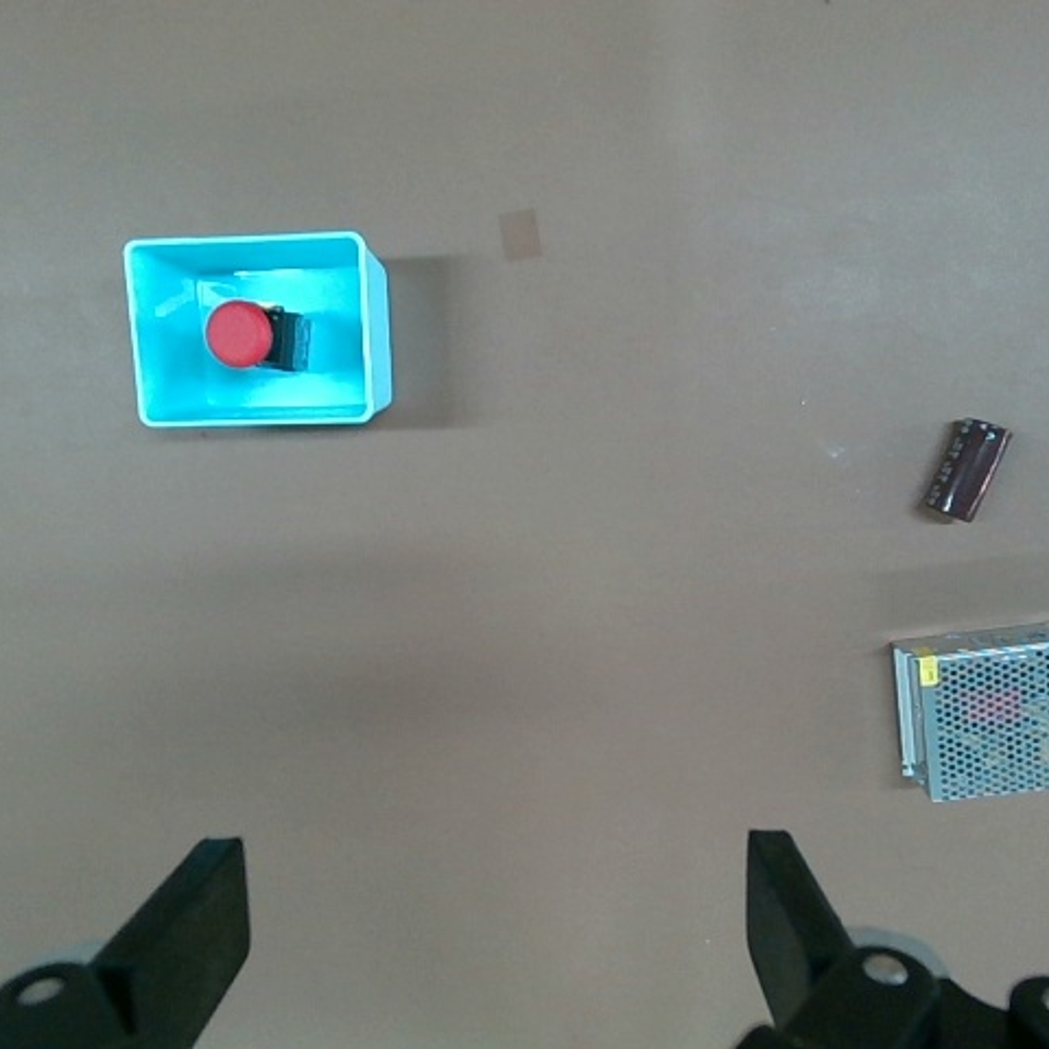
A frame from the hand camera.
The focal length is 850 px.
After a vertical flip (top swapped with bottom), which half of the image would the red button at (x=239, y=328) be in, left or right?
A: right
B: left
B: left
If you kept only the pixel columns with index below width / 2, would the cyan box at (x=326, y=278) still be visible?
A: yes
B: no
A: yes
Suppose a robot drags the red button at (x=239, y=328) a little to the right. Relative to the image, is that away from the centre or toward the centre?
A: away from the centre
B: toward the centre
B: toward the centre
